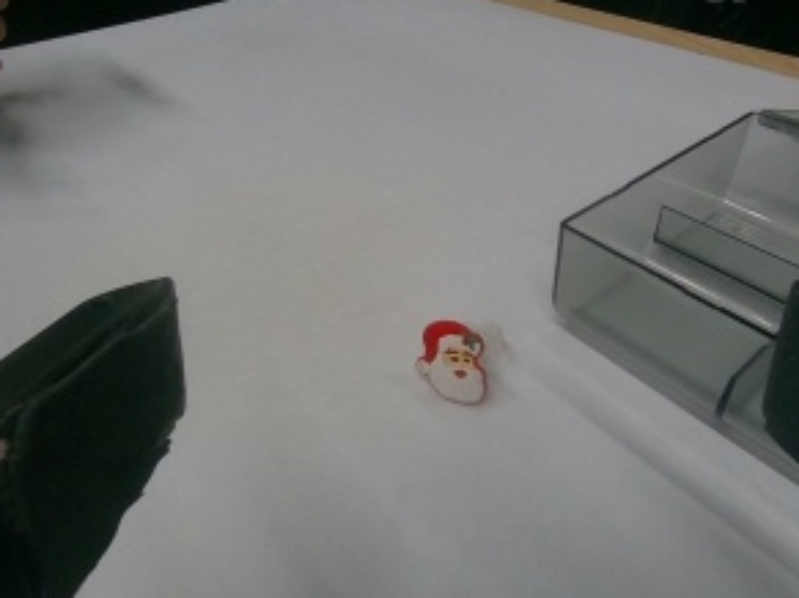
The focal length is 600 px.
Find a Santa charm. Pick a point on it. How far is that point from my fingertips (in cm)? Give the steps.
Where the fingertips would meet: pixel (458, 303), depth ≈ 11.2 cm
Santa charm: pixel (448, 368), depth ≈ 18.3 cm
Forward = object depth − fingertip depth = 18.3 − 11.2 = 7.1 cm
Right of the fingertips ≈ 0.3 cm
Down from the fingertips ≈ 2.4 cm
Total distance = √(forward² + right² + down²) = √(7.1² + 0.3² + 2.4²) = 7.5 cm
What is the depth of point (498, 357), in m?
0.20
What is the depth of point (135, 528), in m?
0.16
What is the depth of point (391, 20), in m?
0.50
